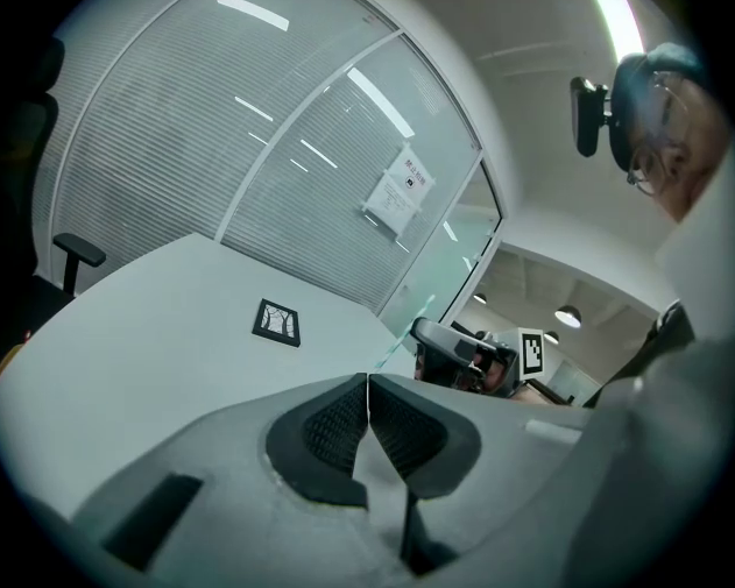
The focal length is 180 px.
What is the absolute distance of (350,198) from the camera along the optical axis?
849 millimetres

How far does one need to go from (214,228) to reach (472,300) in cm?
699.3

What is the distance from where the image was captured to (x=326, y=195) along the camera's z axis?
2.584 ft

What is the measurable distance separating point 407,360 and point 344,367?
36.6cm

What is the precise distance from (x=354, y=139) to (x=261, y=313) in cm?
90.5

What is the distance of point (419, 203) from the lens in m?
1.041

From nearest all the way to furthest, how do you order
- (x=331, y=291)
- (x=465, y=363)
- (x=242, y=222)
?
(x=465, y=363) → (x=242, y=222) → (x=331, y=291)

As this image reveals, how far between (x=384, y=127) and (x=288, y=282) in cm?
96.0

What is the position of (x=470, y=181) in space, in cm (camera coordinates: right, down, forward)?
(91.6, -100.5, 127.1)

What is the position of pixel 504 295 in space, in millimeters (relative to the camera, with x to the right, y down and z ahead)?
(4465, 59, 4876)

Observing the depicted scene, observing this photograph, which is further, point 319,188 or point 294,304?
point 319,188

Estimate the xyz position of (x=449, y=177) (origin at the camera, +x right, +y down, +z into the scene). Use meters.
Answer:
(0.594, -0.846, 1.067)

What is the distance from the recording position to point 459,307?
1.896 m

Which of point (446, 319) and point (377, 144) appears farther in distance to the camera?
point (446, 319)

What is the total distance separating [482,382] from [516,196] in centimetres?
256.2

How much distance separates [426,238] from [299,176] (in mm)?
933

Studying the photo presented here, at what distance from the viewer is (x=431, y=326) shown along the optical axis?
0.207 m

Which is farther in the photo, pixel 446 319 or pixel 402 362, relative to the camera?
pixel 446 319

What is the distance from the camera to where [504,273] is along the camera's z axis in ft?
15.196

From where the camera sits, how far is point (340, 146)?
2.284 ft

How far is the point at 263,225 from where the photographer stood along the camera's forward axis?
0.712 metres

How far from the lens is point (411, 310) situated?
1677mm

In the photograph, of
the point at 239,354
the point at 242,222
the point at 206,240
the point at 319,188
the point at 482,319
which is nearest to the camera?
the point at 239,354
